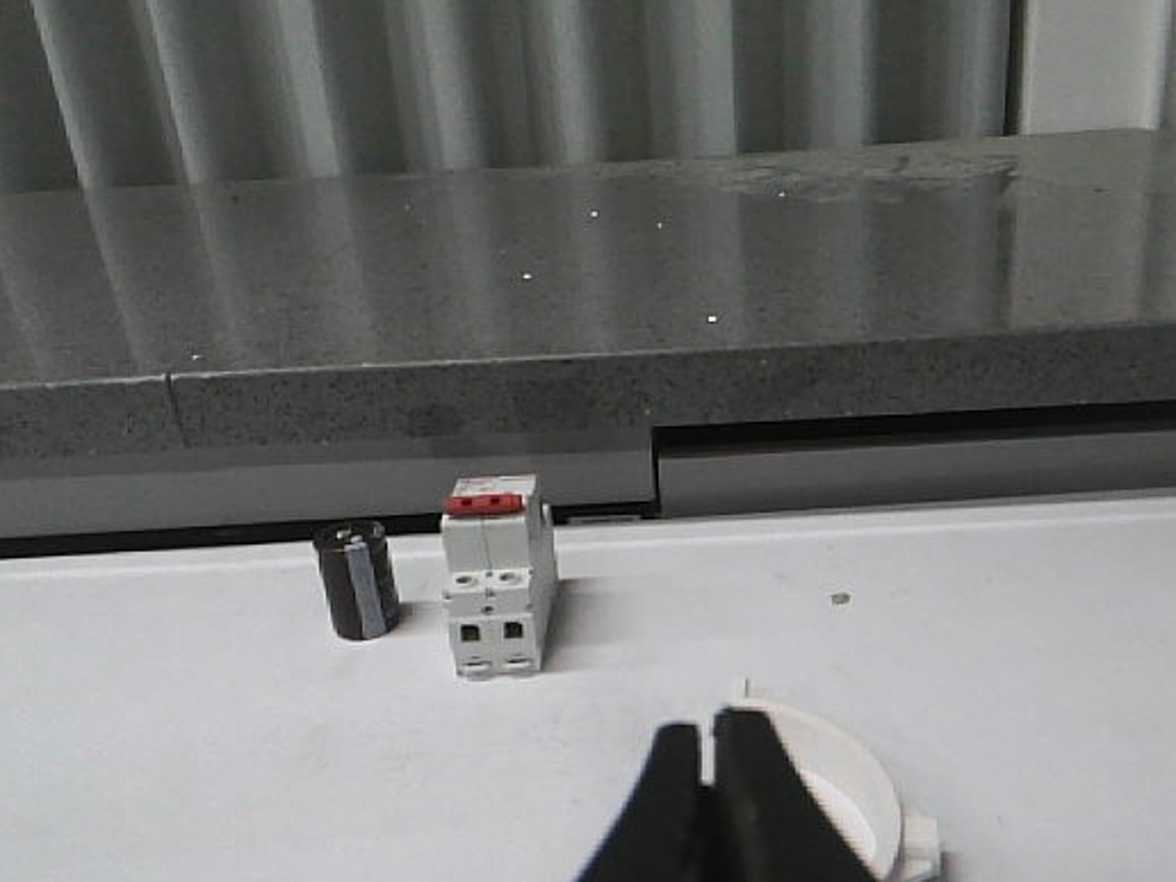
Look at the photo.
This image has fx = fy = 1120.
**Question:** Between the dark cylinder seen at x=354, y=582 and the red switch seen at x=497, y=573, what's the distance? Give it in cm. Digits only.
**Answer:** 6.9

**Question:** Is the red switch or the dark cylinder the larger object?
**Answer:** red switch

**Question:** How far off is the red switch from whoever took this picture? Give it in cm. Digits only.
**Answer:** 45.5

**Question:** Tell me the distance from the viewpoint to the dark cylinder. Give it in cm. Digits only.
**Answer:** 47.8

